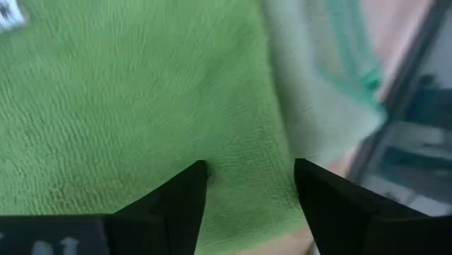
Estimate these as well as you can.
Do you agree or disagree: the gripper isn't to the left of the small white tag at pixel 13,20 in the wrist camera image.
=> agree
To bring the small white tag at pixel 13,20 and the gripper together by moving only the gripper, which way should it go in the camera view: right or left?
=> left
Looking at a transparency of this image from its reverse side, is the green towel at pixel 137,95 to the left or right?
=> right
